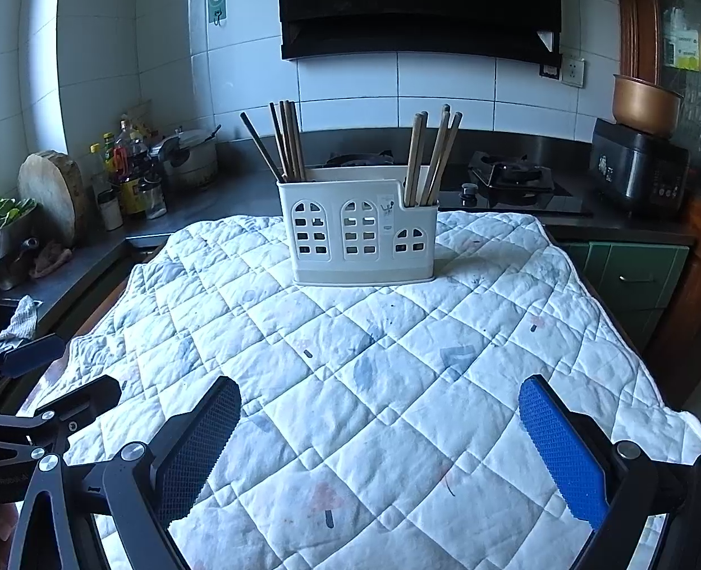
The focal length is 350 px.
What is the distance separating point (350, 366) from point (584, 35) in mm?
1324

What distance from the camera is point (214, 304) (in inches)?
17.42

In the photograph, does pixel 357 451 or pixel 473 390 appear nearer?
pixel 357 451

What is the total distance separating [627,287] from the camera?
2.288 ft

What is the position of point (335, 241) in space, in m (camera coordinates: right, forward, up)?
(-0.018, 0.428, 0.054)

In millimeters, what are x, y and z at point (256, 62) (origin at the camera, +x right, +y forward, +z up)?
(-335, 969, 752)

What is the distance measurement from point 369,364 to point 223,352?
0.164 meters

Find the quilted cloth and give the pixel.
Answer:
[379,378]

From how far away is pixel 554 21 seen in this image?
70.8cm

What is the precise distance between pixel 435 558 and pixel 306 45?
1178mm

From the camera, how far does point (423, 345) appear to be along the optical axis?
1.166ft

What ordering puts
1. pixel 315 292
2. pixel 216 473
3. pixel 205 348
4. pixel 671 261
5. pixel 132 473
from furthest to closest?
pixel 671 261 > pixel 315 292 > pixel 205 348 > pixel 216 473 > pixel 132 473

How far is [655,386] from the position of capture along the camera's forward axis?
250 millimetres

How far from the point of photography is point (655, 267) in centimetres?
65.4

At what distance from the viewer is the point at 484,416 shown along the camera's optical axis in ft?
0.888

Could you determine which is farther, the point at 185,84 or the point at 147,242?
the point at 185,84

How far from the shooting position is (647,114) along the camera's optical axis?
56.4 centimetres

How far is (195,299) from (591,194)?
1.035 metres

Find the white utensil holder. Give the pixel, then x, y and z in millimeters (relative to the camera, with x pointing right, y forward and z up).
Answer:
(360, 237), at (12, 422, 58)
